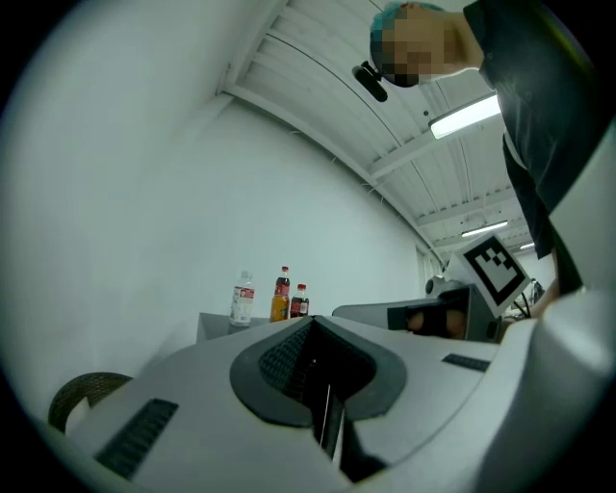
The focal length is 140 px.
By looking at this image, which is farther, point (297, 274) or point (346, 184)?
point (346, 184)

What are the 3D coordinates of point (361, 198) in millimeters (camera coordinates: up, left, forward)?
(619, -708, 1886)

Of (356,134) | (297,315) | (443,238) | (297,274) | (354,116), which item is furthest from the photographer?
(443,238)

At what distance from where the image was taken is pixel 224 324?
0.394 meters

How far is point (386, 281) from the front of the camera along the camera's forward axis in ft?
6.054

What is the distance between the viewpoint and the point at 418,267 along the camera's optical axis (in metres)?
2.894

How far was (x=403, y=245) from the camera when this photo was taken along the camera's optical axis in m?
2.481

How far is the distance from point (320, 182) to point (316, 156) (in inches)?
14.52

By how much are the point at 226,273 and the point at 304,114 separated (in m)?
1.725

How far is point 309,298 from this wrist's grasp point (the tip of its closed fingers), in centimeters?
105.7

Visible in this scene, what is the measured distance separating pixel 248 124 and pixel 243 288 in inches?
57.59

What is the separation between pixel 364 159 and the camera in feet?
5.879

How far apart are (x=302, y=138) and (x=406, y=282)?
277.6 centimetres

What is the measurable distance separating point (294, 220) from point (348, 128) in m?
1.315

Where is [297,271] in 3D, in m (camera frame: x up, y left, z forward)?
(-0.208, 0.091, 1.091)

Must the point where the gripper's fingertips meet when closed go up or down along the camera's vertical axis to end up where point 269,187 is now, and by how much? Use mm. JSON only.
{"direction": "up", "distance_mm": 504}

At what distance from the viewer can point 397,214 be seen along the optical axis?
2.634 metres

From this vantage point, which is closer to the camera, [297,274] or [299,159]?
[297,274]

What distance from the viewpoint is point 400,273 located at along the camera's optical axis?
2187 millimetres

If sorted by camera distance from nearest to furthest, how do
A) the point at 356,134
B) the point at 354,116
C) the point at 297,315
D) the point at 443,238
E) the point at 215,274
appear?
the point at 297,315 < the point at 215,274 < the point at 354,116 < the point at 356,134 < the point at 443,238

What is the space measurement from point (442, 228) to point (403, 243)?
6.055 ft

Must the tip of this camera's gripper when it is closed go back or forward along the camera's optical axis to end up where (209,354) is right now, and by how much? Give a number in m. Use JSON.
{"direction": "back", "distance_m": 0.059}

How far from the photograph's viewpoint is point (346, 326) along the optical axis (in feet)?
0.290

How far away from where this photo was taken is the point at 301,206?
124.2 cm

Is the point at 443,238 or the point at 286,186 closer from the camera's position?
the point at 286,186

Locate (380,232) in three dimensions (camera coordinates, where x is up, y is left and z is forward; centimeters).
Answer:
(16.6, -103.7, 200.2)

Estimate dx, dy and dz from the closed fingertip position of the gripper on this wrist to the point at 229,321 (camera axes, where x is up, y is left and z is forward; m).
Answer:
(-0.203, 0.273, 0.302)
